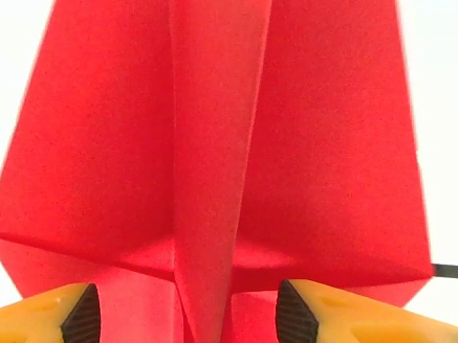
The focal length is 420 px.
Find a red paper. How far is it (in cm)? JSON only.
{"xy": [161, 68], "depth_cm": 11.8}
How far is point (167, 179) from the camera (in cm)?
11.9
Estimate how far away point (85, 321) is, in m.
0.090
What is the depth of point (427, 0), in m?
0.114
